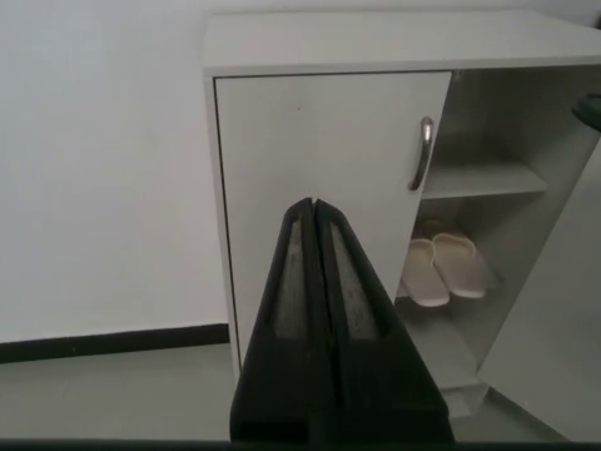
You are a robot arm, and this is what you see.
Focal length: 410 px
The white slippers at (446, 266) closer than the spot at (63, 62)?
Nope
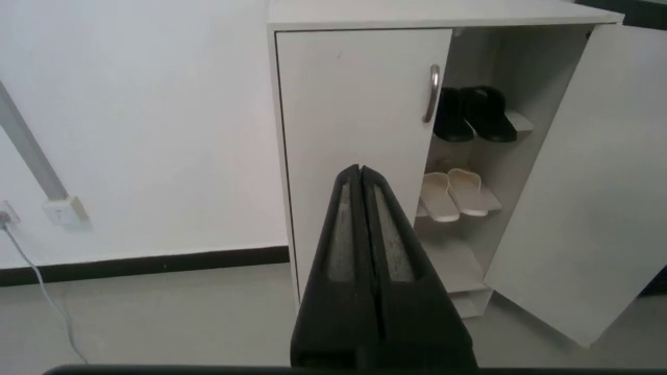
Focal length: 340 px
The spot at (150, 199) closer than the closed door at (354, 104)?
Nope
